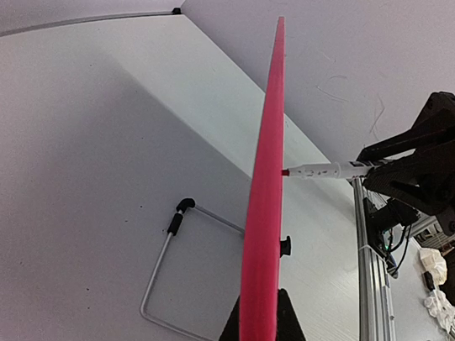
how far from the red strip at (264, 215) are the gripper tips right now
5.5 cm
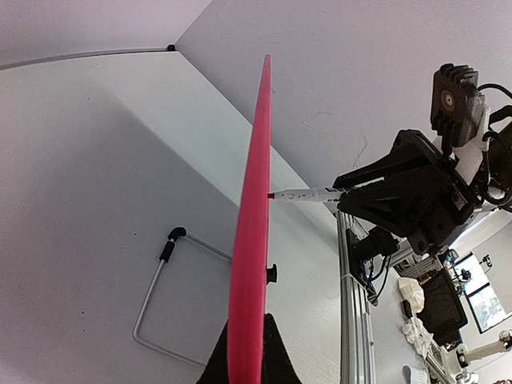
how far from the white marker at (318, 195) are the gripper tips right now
11.7 cm
